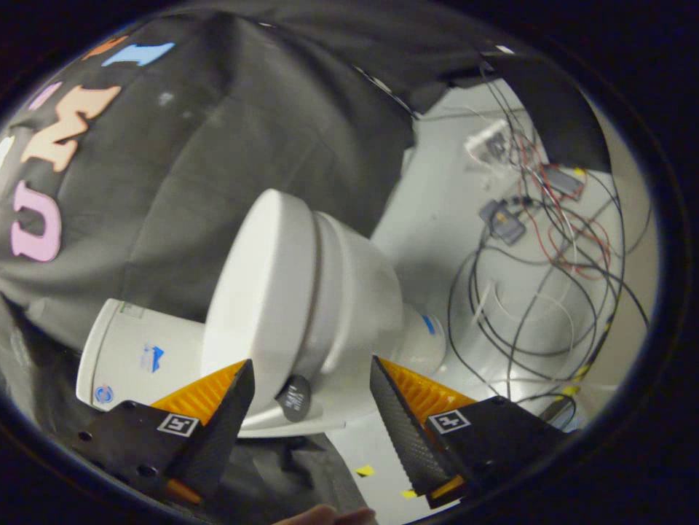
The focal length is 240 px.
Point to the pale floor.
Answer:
[427, 219]

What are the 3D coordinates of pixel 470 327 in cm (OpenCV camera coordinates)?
(25.4, 14.8, 43.0)

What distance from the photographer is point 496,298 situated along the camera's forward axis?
0.409 meters

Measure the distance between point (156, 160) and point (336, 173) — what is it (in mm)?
548

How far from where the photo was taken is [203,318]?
658mm

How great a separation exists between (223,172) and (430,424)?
0.718 metres

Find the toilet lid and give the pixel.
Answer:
[263,291]

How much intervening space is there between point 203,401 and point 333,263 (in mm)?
152

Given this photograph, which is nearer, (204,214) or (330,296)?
(330,296)

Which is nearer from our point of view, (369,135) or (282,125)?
(282,125)

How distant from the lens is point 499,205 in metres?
0.459

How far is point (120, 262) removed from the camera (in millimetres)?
465

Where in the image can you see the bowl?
(354,291)

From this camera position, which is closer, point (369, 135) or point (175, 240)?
point (175, 240)

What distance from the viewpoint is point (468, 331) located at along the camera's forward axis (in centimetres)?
43.1

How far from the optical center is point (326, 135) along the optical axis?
2.115 ft

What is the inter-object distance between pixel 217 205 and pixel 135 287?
0.402 meters

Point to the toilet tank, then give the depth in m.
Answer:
(137, 361), 0.293 m

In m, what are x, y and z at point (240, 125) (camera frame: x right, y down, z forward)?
(-0.294, -0.464, 0.528)

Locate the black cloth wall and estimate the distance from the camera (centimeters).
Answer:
[223, 146], 53.0 centimeters

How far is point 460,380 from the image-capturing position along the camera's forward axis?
1.274 ft

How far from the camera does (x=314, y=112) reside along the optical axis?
60.2 centimetres
